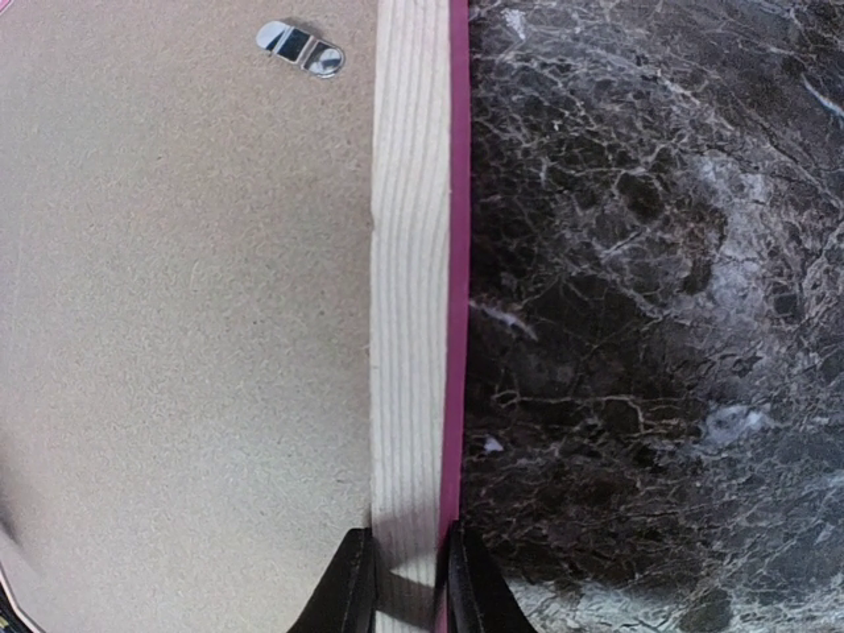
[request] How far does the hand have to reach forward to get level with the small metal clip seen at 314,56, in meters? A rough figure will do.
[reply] Estimated 0.05 m.
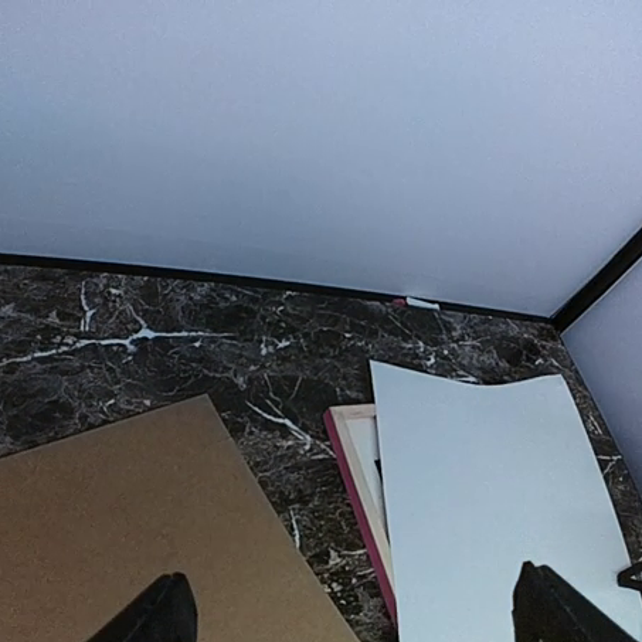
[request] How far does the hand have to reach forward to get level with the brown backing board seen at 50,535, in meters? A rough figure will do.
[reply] Estimated 0.17 m.
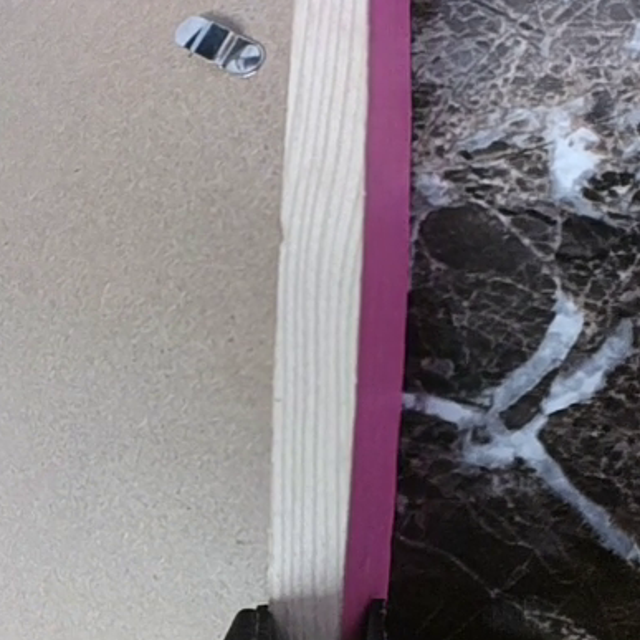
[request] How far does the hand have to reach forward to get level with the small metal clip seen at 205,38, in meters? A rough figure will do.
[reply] Estimated 0.06 m.
